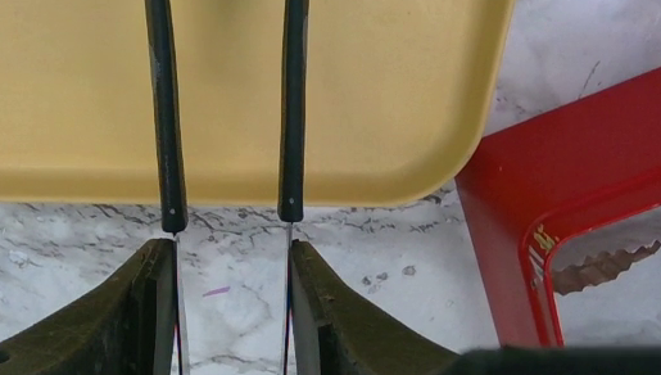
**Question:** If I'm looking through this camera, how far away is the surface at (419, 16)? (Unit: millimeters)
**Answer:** about 195 millimeters

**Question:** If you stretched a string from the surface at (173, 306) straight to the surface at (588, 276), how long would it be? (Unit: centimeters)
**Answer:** about 17.4 centimeters

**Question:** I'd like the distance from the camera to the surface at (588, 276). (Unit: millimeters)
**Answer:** about 237 millimeters

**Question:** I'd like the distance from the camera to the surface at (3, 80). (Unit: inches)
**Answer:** about 6.9 inches

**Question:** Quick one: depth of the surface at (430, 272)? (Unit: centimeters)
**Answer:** about 25.3 centimeters

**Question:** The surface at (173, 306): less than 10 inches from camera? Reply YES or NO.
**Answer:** YES

